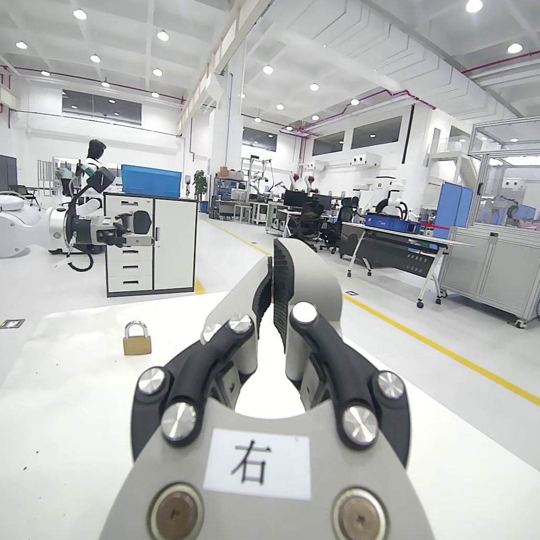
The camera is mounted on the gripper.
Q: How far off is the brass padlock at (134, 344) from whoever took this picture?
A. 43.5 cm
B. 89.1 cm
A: A
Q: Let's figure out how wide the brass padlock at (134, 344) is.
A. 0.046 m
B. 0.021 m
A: A
